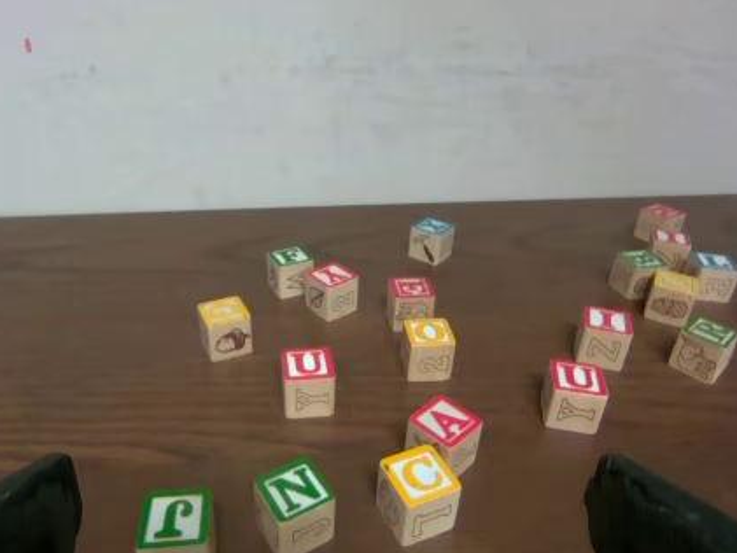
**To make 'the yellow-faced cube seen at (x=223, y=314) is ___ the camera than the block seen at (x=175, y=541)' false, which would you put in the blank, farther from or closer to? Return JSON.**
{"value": "closer to"}

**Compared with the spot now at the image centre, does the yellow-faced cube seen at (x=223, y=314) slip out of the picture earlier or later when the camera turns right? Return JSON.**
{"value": "earlier"}

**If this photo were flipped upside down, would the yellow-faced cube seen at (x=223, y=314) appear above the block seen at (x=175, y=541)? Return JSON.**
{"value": "no"}

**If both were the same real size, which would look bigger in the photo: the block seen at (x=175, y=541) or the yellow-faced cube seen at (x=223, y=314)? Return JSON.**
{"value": "the block"}

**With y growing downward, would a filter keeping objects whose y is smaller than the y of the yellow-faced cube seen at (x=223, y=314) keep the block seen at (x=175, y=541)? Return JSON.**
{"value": "no"}

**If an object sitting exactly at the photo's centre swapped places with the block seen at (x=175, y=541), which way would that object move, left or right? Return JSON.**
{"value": "left"}

